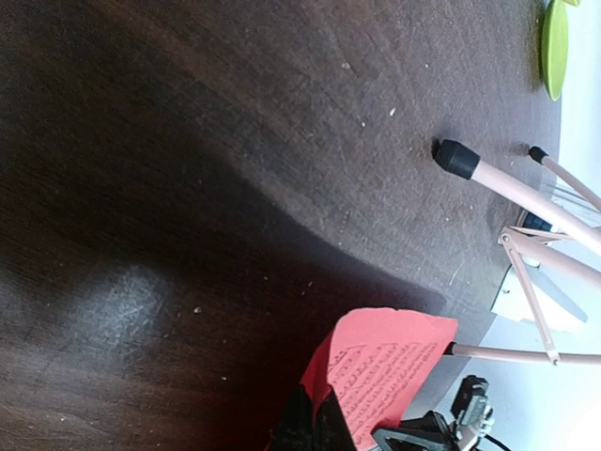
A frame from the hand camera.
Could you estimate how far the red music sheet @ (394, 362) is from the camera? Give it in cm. 24.1 cm or so.
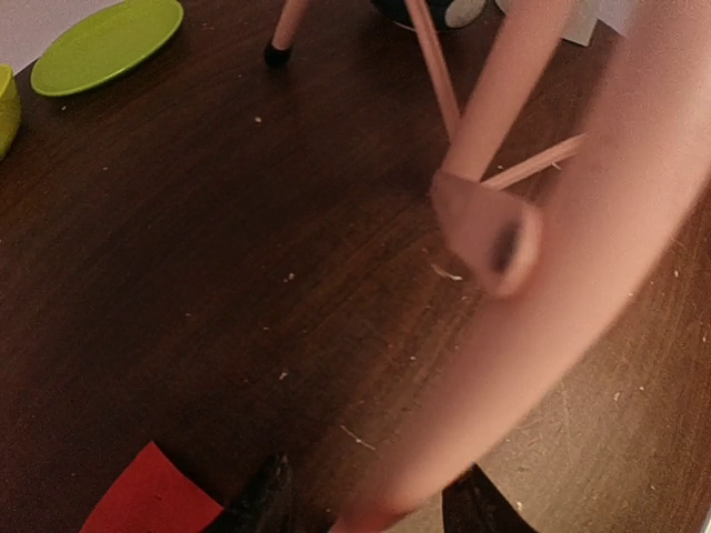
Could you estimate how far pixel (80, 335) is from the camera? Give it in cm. 15.6 cm or so.
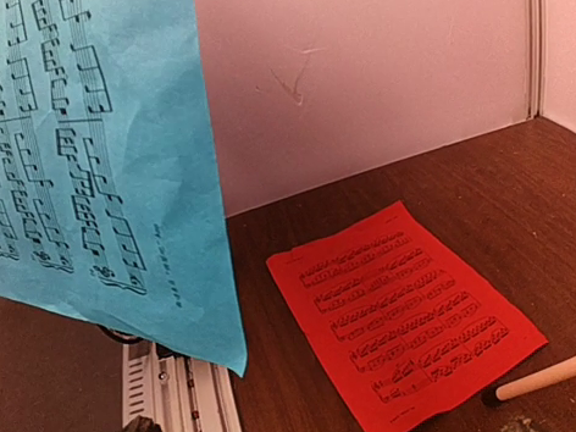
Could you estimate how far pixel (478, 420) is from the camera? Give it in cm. 30.6 cm or so.
